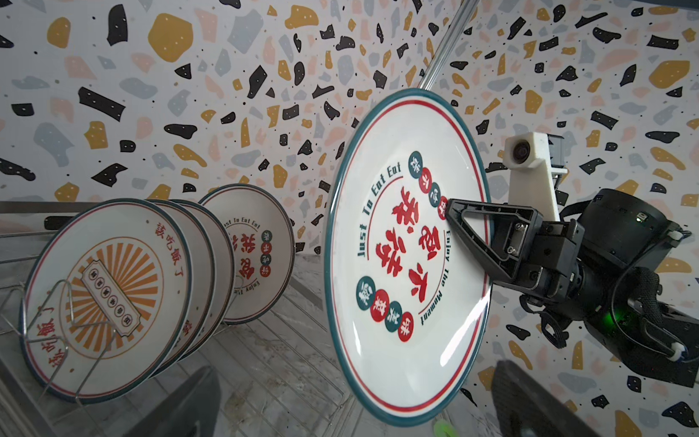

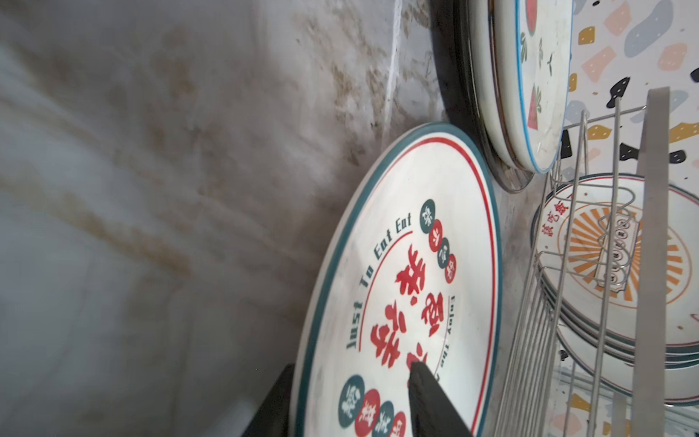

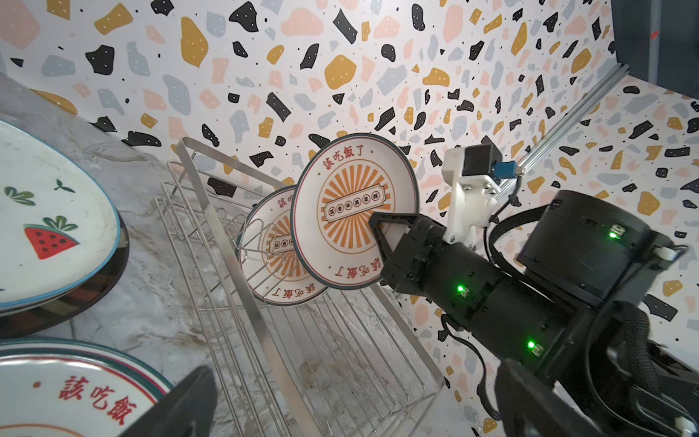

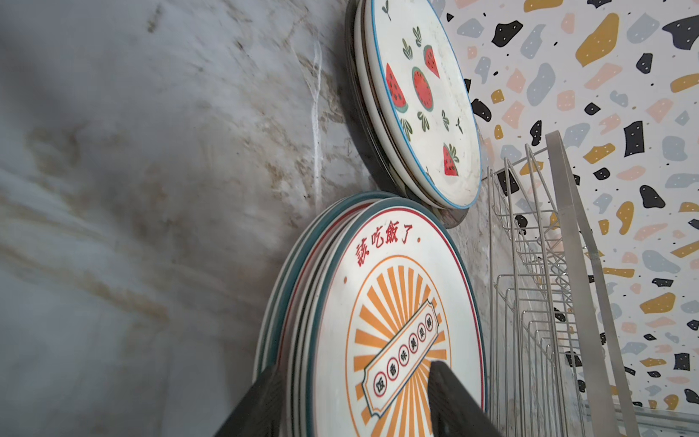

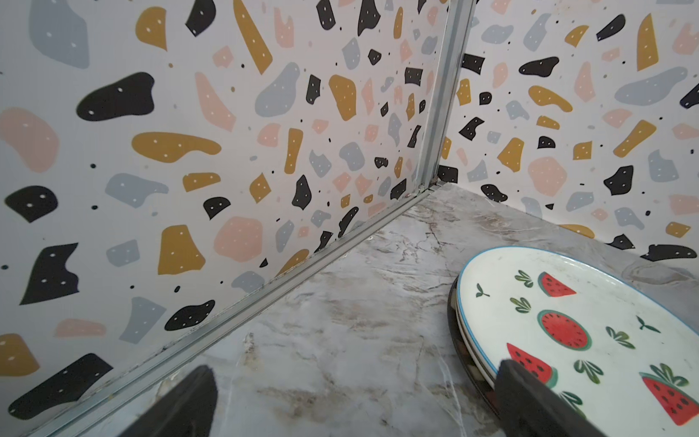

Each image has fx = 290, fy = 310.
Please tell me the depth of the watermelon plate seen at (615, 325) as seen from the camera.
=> 25.5 cm
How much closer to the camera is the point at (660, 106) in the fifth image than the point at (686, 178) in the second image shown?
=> 6.9 cm
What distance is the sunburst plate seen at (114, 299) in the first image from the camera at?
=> 28.5 cm
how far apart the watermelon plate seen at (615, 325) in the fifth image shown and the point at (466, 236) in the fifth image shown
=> 18.3 cm
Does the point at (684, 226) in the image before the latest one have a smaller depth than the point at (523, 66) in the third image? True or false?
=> True
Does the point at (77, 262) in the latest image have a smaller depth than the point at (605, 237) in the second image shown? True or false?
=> True
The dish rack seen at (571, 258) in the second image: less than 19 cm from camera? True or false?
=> False
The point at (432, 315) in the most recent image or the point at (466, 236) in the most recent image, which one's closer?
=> The point at (432, 315) in the most recent image
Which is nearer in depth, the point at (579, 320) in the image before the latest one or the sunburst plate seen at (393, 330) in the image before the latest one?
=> The sunburst plate seen at (393, 330) in the image before the latest one
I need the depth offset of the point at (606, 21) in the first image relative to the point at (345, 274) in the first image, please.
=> 53.6 cm
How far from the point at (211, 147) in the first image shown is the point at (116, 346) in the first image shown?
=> 38.1 cm
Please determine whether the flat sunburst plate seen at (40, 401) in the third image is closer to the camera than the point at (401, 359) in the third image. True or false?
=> True
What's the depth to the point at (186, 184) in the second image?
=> 7.9 cm
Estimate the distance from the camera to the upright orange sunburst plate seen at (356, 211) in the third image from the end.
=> 36.6 cm
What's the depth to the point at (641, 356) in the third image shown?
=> 17.2 cm
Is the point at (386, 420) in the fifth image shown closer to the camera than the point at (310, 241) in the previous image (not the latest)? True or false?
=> False
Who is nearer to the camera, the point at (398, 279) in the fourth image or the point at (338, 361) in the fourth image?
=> The point at (338, 361) in the fourth image
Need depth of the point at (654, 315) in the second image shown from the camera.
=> 19.0 cm
